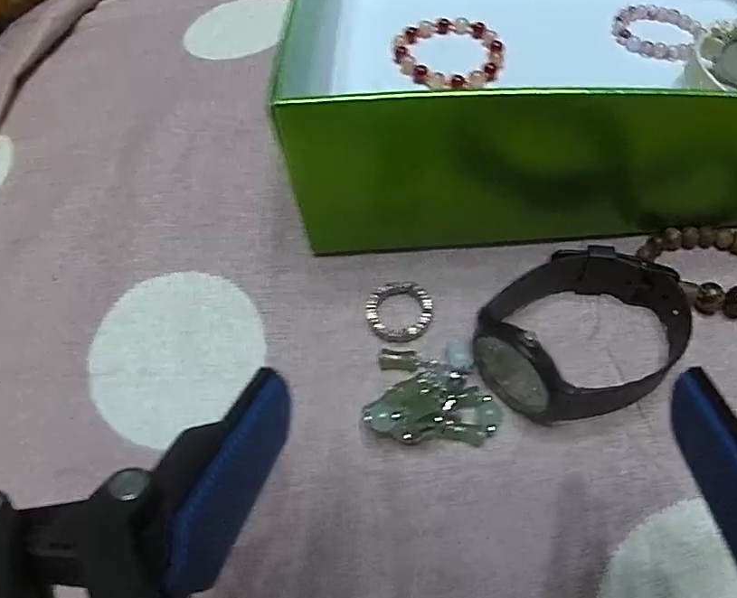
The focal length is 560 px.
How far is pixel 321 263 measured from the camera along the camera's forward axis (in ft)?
0.678

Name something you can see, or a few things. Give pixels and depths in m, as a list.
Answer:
- black strap wristwatch (583, 338): 0.180 m
- pink polka-dot tablecloth (136, 193): 0.235 m
- shiny green cardboard box (597, 166): 0.162 m

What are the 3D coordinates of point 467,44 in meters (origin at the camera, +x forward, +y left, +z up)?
(0.263, -0.049, 0.131)

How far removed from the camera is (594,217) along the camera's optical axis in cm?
18.6

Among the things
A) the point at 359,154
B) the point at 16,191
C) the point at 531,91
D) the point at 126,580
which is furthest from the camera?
the point at 16,191

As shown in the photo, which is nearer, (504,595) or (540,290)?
(504,595)

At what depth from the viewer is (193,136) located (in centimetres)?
25.0

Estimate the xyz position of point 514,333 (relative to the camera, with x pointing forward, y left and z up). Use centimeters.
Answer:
(15.1, -4.0, -1.0)

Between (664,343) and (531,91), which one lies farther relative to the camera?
(664,343)

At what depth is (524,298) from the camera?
0.181 meters

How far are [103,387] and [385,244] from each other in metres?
0.119

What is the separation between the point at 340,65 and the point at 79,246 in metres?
0.153

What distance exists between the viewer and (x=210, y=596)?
15.0 centimetres

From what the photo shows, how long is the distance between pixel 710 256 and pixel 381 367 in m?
0.135

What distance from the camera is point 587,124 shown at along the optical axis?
147 mm

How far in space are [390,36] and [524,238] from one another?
0.480ft

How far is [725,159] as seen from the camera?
6.18 inches

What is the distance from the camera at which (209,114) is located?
0.842 feet
